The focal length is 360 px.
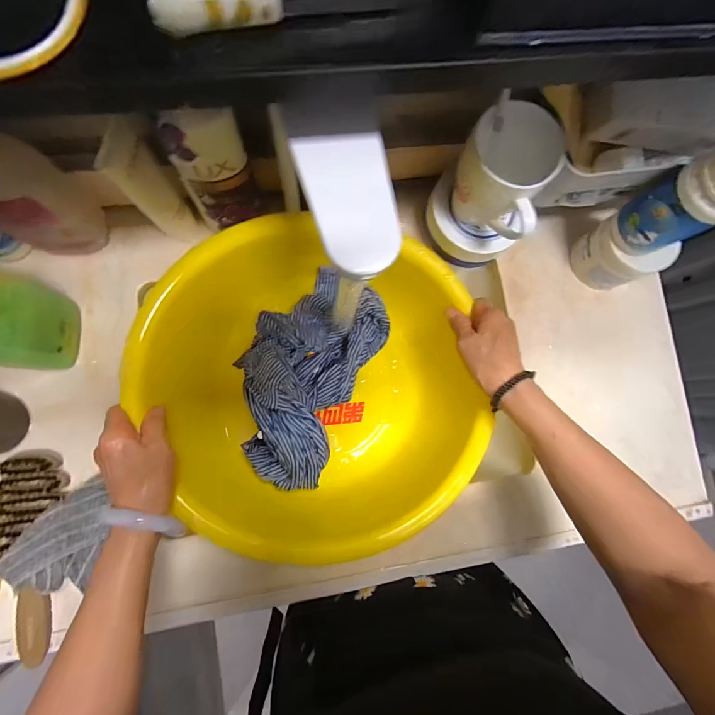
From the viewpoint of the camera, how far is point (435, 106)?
38.6 cm

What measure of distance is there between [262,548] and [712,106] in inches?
24.81

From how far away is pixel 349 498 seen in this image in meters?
0.438

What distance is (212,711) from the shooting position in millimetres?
1019

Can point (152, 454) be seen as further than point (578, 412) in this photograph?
No

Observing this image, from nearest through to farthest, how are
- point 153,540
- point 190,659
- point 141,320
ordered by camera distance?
1. point 153,540
2. point 141,320
3. point 190,659

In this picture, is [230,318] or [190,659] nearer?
[230,318]

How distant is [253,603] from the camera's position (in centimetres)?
40.8

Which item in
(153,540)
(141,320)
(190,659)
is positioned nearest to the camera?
(153,540)

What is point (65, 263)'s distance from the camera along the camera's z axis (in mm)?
416

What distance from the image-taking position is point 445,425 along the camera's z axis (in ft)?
1.472

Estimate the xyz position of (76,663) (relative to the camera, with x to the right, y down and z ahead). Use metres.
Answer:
(-0.190, 0.207, 0.245)

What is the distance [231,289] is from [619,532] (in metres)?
0.442

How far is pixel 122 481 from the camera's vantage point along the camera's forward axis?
1.002 feet

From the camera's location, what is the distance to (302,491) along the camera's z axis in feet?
1.427

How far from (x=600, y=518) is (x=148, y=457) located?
1.267 feet

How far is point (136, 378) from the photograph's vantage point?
36.5cm

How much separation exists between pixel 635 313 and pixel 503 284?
170 millimetres

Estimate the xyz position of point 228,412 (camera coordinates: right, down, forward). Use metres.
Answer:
(-0.163, 0.070, 0.459)

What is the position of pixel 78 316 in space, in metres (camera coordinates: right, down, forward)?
(-0.320, -0.047, 0.416)

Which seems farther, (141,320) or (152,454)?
(141,320)

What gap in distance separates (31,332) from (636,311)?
0.684 meters

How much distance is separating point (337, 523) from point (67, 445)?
31.7 centimetres
